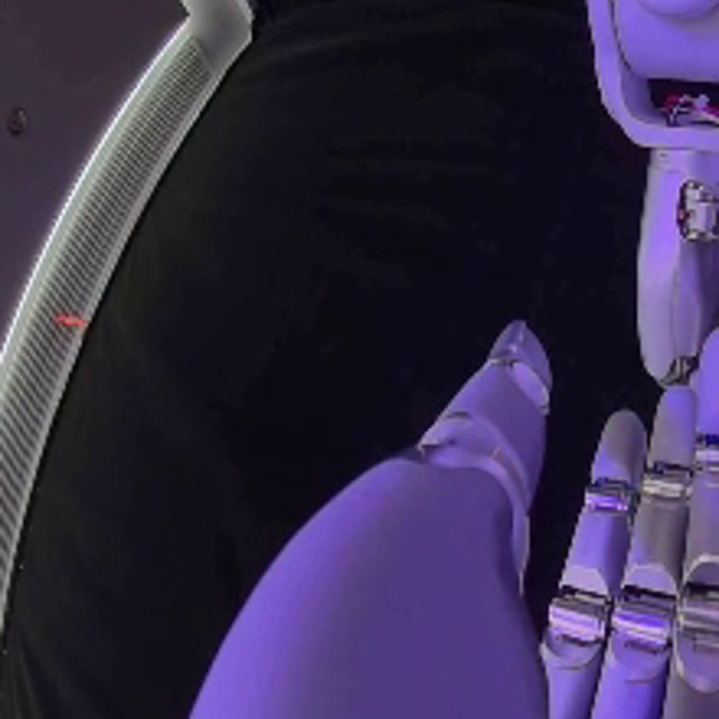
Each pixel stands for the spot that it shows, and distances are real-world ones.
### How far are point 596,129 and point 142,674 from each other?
It comes to 1194 millimeters.

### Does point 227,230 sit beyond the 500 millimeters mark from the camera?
Yes.

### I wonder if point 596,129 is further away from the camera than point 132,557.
No.

